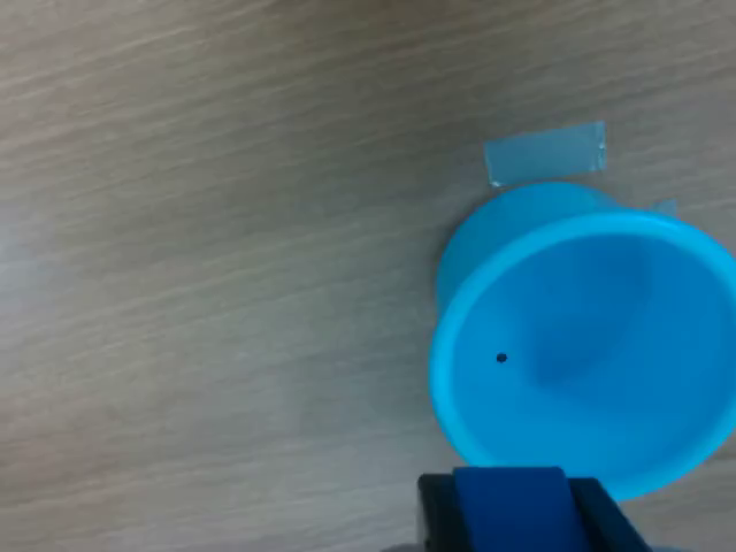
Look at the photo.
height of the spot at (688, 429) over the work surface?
6.8 cm

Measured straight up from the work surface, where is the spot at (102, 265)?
0.0 cm

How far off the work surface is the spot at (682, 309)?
3.6 cm

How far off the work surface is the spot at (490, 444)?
6.5 cm

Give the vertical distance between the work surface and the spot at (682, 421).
6.4 cm

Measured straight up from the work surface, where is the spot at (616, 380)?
2.8 cm

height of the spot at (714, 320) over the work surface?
5.5 cm

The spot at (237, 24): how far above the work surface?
0.0 cm

